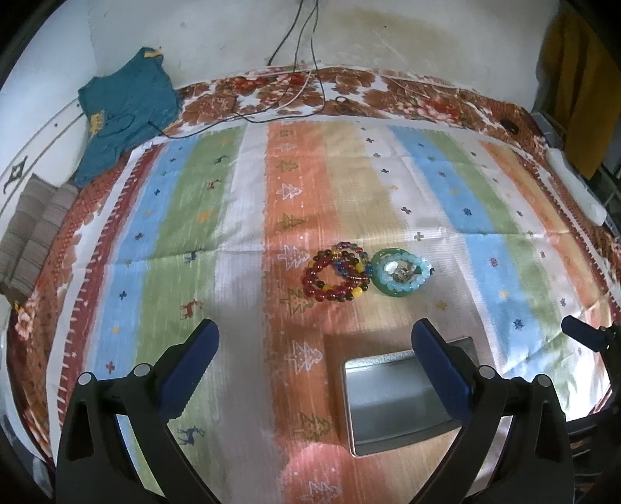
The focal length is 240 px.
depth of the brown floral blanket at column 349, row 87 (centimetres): 65.0
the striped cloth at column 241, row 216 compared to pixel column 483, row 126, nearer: striped cloth at column 241, row 216
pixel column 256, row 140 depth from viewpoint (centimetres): 47.9
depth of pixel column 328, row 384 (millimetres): 229
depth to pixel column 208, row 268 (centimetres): 30.0
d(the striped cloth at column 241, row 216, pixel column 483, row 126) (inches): 35.3
